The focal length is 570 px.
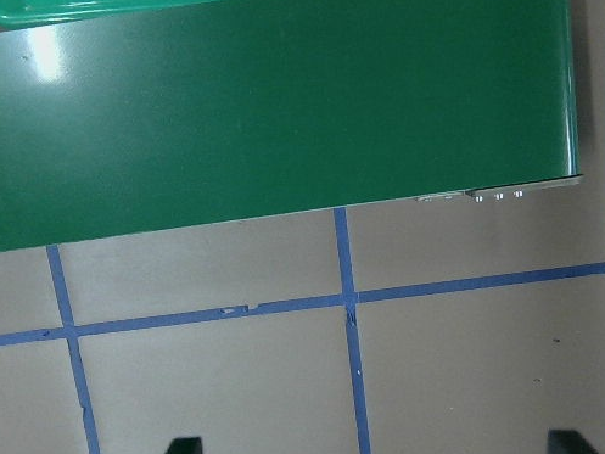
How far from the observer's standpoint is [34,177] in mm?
410

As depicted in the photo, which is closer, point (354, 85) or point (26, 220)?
point (354, 85)

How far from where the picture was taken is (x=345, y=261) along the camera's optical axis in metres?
0.48

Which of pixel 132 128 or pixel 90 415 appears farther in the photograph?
pixel 90 415

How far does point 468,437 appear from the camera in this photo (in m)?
0.50

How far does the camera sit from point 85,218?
1.351ft

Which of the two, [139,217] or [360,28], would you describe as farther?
[139,217]

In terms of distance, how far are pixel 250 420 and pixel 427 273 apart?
207 millimetres

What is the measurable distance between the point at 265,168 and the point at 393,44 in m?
0.12

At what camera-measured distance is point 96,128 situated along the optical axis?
403mm

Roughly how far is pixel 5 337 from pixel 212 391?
18.7 cm

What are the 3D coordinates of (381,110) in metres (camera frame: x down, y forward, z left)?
(-0.080, 0.390, -0.055)

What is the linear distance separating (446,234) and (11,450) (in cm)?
43.9

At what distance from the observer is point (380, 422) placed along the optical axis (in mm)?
502

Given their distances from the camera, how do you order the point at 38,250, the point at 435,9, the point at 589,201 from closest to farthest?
the point at 435,9
the point at 589,201
the point at 38,250

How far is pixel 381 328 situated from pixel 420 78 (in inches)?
8.48

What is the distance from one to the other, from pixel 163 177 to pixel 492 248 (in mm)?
272

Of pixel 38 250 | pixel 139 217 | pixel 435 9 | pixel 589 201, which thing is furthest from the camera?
pixel 38 250

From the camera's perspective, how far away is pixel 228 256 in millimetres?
485

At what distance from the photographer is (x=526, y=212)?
0.47 meters

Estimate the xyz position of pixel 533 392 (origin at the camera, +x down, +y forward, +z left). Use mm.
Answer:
(147, 490, -205)

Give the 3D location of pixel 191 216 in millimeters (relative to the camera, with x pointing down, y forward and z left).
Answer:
(-8, 407, 78)

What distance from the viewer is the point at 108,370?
50.7 cm
